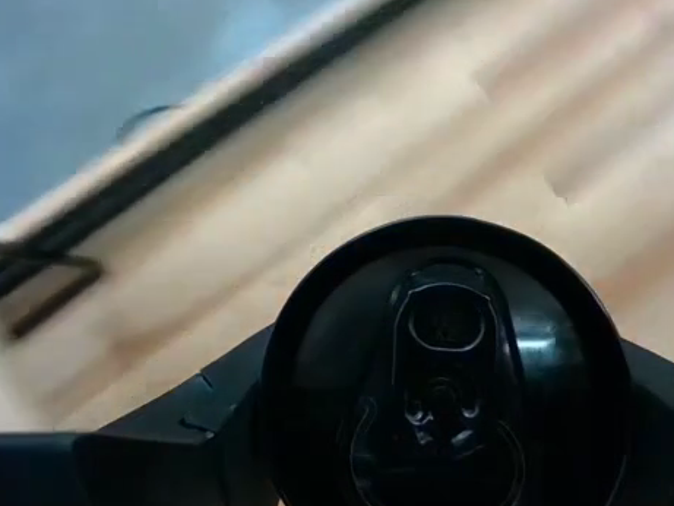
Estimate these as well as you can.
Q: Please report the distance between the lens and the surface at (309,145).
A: 35.5 cm.
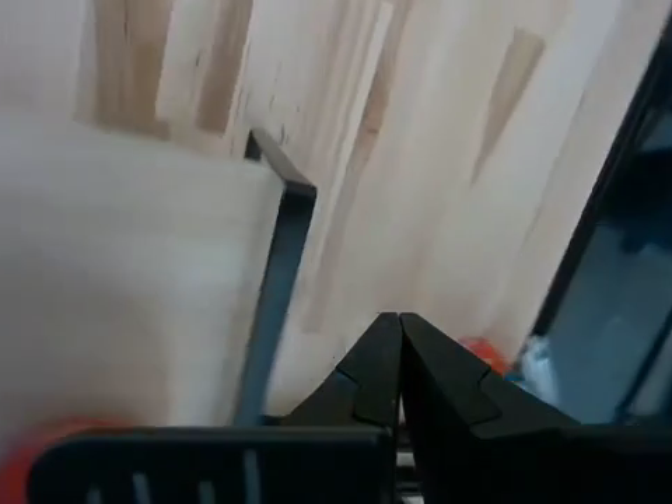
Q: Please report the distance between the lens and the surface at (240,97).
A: 30.0 cm.
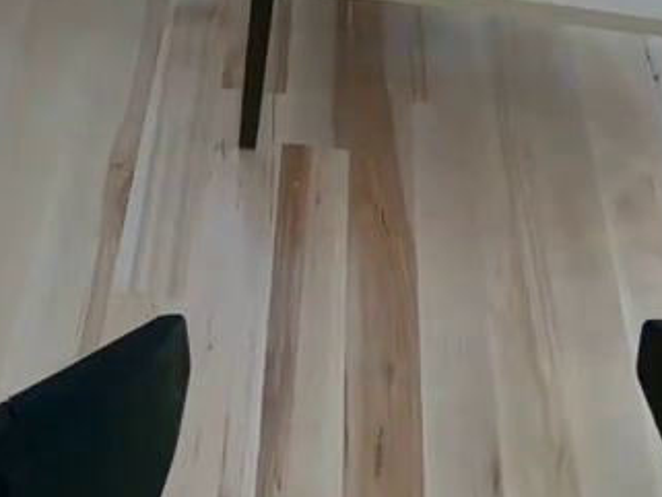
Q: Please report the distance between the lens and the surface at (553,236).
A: 43.7 cm.
